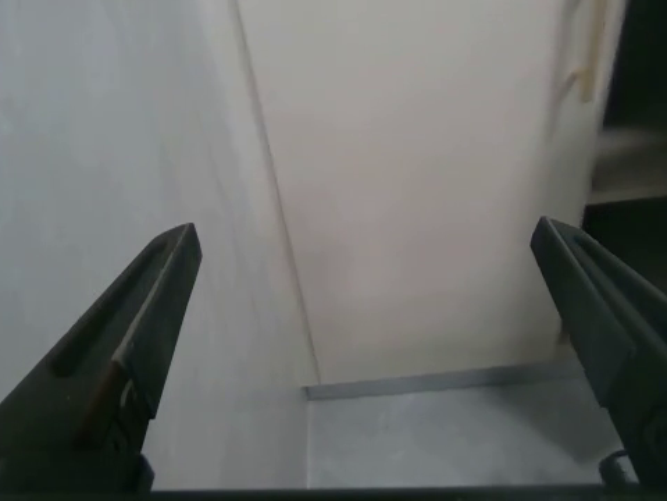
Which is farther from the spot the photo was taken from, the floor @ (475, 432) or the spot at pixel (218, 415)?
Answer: the floor @ (475, 432)
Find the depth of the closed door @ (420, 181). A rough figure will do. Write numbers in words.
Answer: twenty-three inches
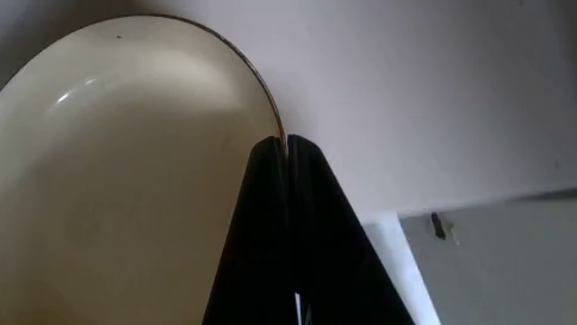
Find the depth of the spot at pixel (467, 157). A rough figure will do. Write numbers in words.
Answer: eight inches
